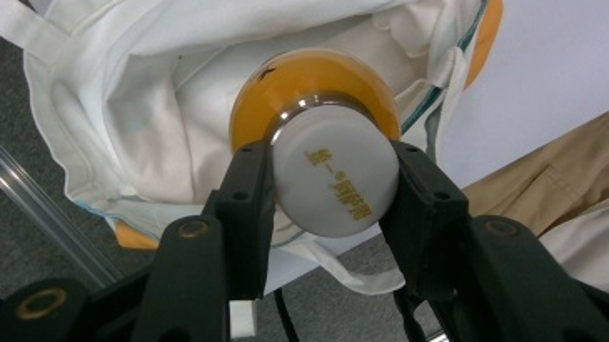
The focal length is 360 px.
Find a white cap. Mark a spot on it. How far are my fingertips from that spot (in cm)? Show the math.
Where the fingertips would meet: pixel (322, 170), depth ≈ 11.4 cm
White cap: pixel (334, 159), depth ≈ 8.9 cm
Ahead = object depth − fingertip depth = 8.9 − 11.4 = -2.5 cm
Right of the fingertips ≈ 0.1 cm
Down from the fingertips ≈ -0.4 cm
Straight-line distance = √(ahead² + right² + down²) = √((-2.5)² + 0.1² + (-0.4)²) = 2.5 cm
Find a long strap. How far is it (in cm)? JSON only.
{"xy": [4, 14], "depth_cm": 21.7}
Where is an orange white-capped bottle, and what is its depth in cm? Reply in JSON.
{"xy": [347, 117], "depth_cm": 8.8}
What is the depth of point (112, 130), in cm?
23.2
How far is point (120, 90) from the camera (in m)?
0.23
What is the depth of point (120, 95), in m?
0.23
